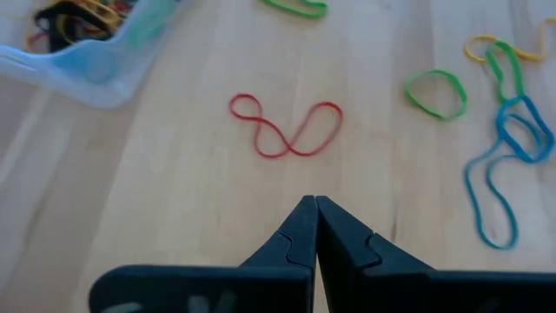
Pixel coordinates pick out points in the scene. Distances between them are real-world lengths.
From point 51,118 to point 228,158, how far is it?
0.16m

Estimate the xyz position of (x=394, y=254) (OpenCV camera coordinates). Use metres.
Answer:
(0.025, 0.021, 0.062)

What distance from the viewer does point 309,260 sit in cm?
6.1

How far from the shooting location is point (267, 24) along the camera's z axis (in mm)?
294

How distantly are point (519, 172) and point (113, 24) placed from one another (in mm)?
399

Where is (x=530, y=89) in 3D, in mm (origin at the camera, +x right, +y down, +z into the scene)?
(261, -74, 291)

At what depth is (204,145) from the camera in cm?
24.6

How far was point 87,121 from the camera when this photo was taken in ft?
0.81

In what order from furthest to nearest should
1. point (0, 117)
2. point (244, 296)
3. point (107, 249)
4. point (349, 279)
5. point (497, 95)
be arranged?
1. point (497, 95)
2. point (0, 117)
3. point (107, 249)
4. point (349, 279)
5. point (244, 296)

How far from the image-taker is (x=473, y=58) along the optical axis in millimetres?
299

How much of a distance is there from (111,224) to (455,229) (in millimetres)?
283

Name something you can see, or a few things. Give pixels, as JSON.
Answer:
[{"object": "red figure-eight band", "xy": [289, 147]}]

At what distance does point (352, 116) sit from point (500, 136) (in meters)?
0.15

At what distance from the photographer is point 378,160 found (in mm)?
254

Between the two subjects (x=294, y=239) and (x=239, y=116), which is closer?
(x=294, y=239)

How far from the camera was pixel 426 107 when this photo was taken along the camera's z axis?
0.27 m

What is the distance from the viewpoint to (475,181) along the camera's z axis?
0.832 feet

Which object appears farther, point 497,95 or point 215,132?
point 497,95
